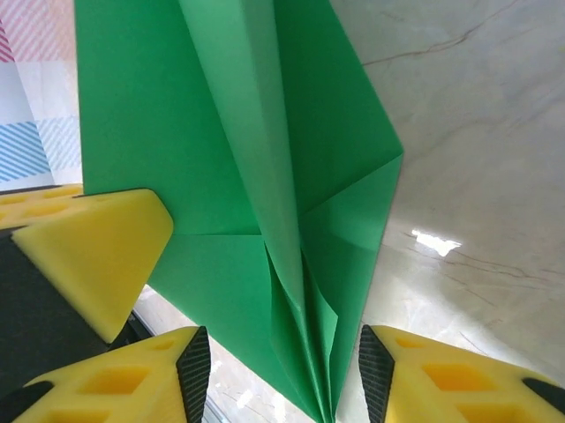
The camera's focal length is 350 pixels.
Out of the surface at (248, 206) and the pale marble table located at (494, 132), which is closer in?
Answer:
the pale marble table located at (494, 132)
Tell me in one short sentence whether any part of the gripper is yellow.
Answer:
Yes, parts of the gripper are yellow.
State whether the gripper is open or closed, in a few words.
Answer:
The gripper is open.
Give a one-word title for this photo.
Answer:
Papercraft
